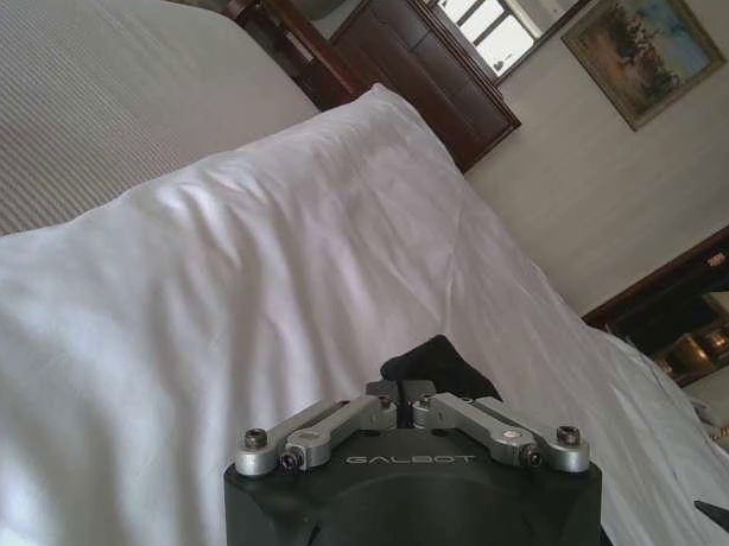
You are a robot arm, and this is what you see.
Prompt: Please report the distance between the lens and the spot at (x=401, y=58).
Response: 278.1 cm

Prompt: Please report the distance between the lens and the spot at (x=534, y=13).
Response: 293.3 cm

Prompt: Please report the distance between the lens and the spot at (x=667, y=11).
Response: 282.4 cm

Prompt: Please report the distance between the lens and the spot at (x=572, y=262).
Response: 354.5 cm

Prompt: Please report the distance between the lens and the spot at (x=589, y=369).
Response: 103.6 cm

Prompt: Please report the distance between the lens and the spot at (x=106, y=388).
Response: 22.5 cm

